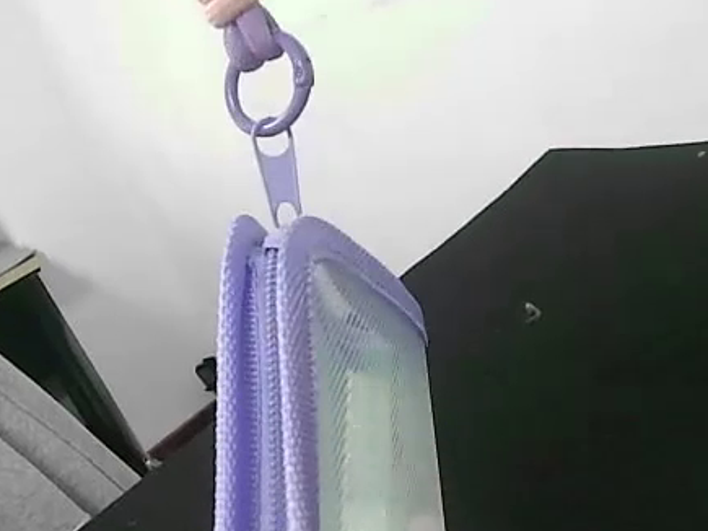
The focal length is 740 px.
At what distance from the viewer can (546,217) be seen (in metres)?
0.491

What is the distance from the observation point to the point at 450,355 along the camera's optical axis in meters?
0.420

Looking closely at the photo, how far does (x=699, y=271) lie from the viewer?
15.70 inches

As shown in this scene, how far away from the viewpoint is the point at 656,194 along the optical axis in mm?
465

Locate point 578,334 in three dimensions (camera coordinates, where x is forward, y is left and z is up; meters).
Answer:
(0.395, -0.119, -0.037)

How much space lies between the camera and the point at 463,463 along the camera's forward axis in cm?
35.6

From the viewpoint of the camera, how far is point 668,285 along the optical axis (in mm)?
400

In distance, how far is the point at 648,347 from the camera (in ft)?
1.217

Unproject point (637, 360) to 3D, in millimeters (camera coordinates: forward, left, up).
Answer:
(367, -139, -47)

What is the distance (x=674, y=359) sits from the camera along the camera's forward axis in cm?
35.9
